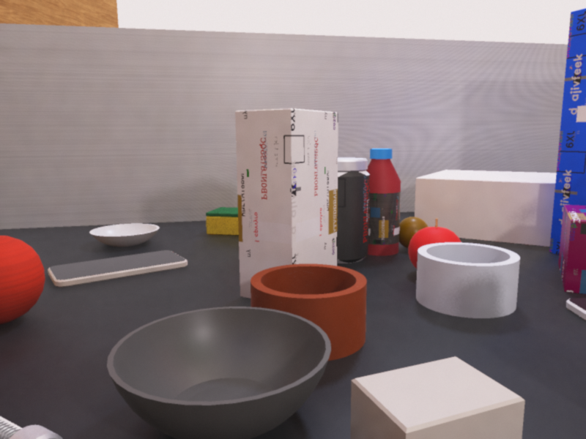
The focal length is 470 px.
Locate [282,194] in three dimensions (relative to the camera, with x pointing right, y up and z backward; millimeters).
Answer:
(-10, 23, -435)

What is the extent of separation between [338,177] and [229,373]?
1.060ft

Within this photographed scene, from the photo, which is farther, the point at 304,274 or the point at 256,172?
the point at 256,172

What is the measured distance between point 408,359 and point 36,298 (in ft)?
1.05

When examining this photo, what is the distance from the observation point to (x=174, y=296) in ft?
1.58

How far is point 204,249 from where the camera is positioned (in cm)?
68.7

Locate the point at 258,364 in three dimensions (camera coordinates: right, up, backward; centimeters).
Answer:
(-2.3, -9.6, -31.4)

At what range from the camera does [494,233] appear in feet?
2.36

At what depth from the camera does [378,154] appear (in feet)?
2.07

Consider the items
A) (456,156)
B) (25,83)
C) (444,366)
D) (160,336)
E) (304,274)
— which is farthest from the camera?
(456,156)

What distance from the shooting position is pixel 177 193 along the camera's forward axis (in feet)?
2.96

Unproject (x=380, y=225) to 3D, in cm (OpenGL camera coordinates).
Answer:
(11.7, -0.8, -63.4)

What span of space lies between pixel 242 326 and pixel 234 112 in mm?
639

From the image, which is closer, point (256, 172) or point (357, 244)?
point (256, 172)

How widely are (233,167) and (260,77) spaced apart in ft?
0.58

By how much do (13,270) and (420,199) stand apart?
58.2 cm

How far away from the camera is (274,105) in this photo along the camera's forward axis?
911mm

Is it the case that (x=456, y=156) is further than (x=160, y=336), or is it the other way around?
(x=456, y=156)

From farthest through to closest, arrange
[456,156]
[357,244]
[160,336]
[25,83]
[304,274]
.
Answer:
[456,156] → [25,83] → [357,244] → [304,274] → [160,336]

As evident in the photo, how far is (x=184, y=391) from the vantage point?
0.29 m

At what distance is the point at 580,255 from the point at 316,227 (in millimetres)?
267

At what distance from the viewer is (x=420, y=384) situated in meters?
0.22

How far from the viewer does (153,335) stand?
301mm
